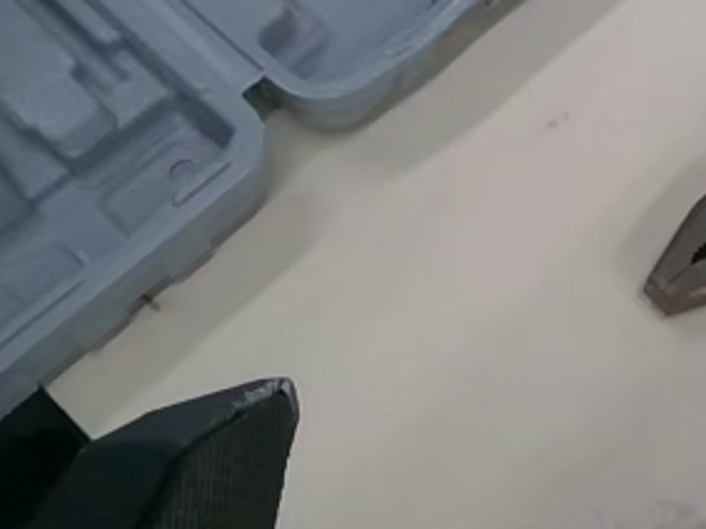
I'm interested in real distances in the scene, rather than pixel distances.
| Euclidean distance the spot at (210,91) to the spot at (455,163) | 64 mm. |
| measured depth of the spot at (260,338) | 243 mm. |
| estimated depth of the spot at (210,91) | 255 mm. |
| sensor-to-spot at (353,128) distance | 266 mm. |
